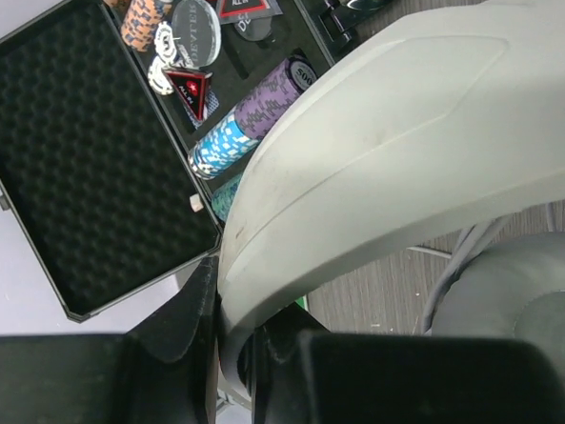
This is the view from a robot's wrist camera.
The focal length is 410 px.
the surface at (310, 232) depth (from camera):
8 centimeters
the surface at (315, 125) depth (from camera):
9 centimeters
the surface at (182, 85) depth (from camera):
40 centimeters
